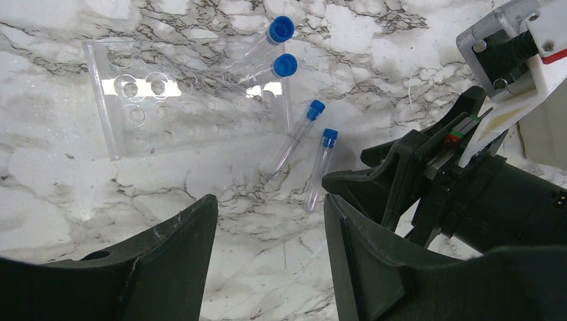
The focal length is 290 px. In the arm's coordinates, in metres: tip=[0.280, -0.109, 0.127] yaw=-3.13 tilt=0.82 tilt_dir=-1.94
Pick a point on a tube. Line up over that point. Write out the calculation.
Tube: at (329, 134)
Going straight down, the gripper lands at: (228, 170)
Error right in the image ≈ 0.097 m
Error up in the image ≈ 0.030 m
Image right, in the arm's axes = (cos(yaw), sin(yaw)) = (cos(-3.13), sin(-3.13)) = (-1.000, -0.012)
Image up, in the arm's axes = (-sin(yaw), cos(yaw)) = (0.012, -1.000)
Move = error right × image right + error up × image up = 0.097 × (-1.000, -0.012) + 0.030 × (0.012, -1.000) = (-0.097, -0.031) m
New position = tip + move = (0.280, -0.109) + (-0.097, -0.031) = (0.183, -0.140) m
Distance to move = √((-0.097)² + (-0.031)²) = 0.102 m
Lined up before the move (within 0.02 m)? 0.102 ≥ 0.02, so no
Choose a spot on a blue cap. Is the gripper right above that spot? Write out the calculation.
Blue cap: at (282, 28)
Going straight down, the gripper lands at: (228, 170)
Error right in the image ≈ 0.015 m
Error up in the image ≈ 0.094 m
Image right, in the arm's axes = (cos(yaw), sin(yaw)) = (cos(-3.13), sin(-3.13)) = (-1.000, -0.012)
Image up, in the arm's axes = (-sin(yaw), cos(yaw)) = (0.012, -1.000)
Move = error right × image right + error up × image up = 0.015 × (-1.000, -0.012) + 0.094 × (0.012, -1.000) = (-0.014, -0.094) m
New position = tip + move = (0.280, -0.109) + (-0.014, -0.094) = (0.266, -0.203) m
Distance to move = √((-0.014)² + (-0.094)²) = 0.095 m
Lined up (within 0.02 m)? 0.095 ≥ 0.02, so no
